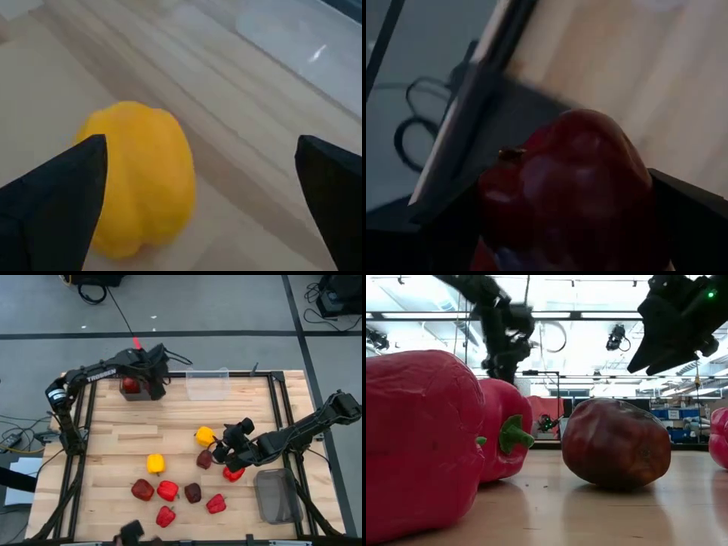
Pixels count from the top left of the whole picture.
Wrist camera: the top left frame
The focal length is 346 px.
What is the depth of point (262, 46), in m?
0.343
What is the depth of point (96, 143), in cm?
9.5
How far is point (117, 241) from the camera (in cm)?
18.5
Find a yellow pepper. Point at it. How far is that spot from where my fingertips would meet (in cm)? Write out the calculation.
Where the fingertips would meet: at (205, 148), depth ≈ 10.9 cm
Yellow pepper: at (138, 177), depth ≈ 17.8 cm
Ahead = object depth - fingertip depth = 17.8 - 10.9 = 6.9 cm
Right of the fingertips ≈ -2.8 cm
Down from the fingertips ≈ 2.7 cm
Total distance = √(ahead² + right² + down²) = √(6.9² + (-2.8)² + 2.7²) = 7.9 cm
